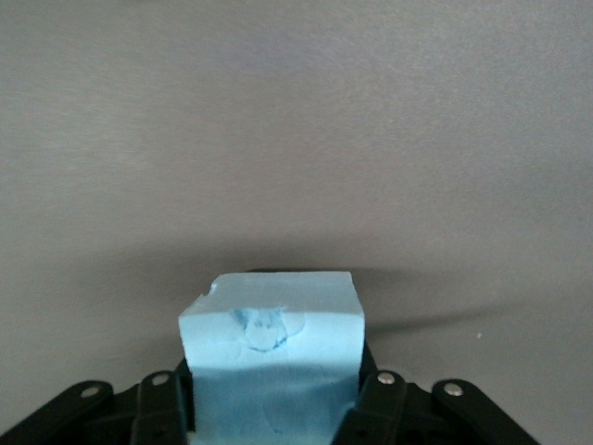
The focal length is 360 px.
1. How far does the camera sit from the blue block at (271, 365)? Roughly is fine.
4 inches
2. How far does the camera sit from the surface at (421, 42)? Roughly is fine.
6 inches
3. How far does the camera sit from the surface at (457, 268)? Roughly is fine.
7 inches
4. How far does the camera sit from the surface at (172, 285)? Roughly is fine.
7 inches
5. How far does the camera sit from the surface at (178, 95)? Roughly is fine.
7 inches
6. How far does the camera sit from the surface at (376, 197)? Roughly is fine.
7 inches
